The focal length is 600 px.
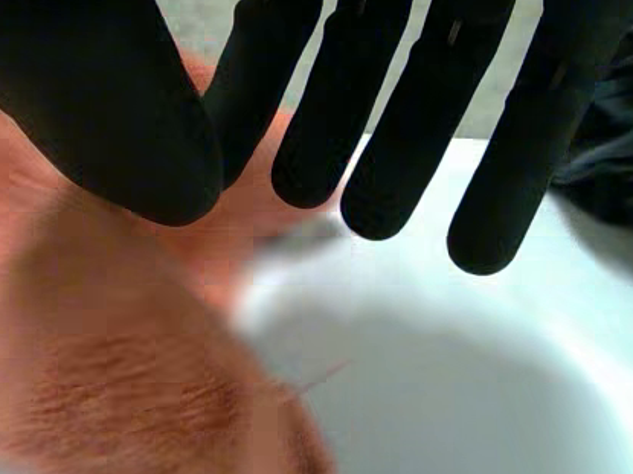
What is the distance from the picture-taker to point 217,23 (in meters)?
0.557

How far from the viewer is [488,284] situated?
0.213 meters

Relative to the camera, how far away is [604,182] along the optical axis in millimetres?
273

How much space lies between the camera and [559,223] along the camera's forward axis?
277 millimetres
